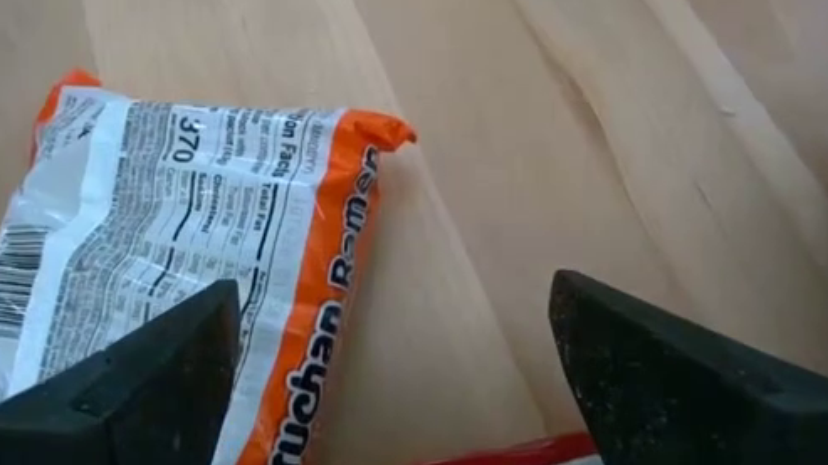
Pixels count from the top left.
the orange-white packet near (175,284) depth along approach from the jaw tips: 2.2 cm
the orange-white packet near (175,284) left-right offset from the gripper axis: left 5.1 cm
